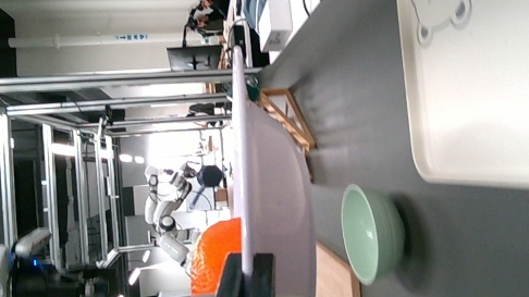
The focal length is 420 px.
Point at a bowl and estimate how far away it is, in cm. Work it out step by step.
Pixel: (381, 243)
Edges: (373, 189), (373, 281)
Size in pixels = 281 - 189 = 92 px
Physical size ≈ 11.8 cm
Distance from the camera = focal length · physical size / size in pixels = 420 · 11.8 / 92 = 53.9 cm
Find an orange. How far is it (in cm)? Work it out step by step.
Pixel: (219, 242)
Edges: (191, 290), (235, 218)
Size in pixels = √((235 - 191)² + (290 - 218)²) = 84 px
Physical size ≈ 4.3 cm
Distance from the camera = focal length · physical size / size in pixels = 420 · 4.3 / 84 = 21.5 cm
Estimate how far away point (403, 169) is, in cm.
56.0
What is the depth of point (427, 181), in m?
0.503
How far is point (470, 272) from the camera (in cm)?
43.3
